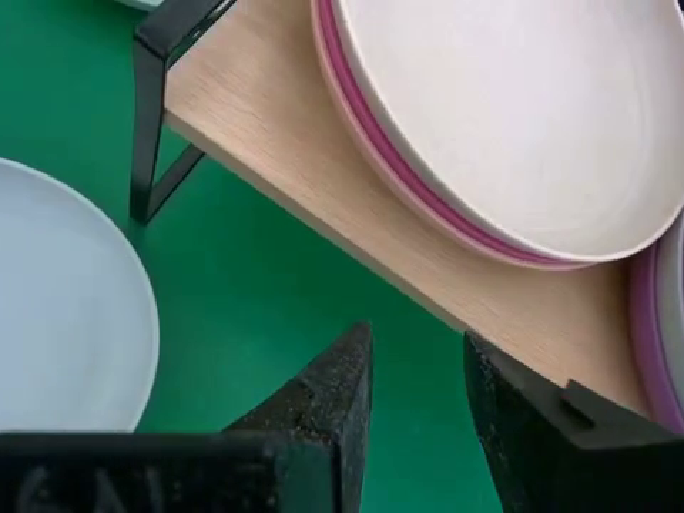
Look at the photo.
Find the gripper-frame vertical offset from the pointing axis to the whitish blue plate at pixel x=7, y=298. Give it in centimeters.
4.8 cm down

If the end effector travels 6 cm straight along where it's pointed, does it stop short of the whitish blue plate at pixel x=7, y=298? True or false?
true

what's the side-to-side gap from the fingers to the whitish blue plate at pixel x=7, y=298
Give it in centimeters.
19.9 cm left

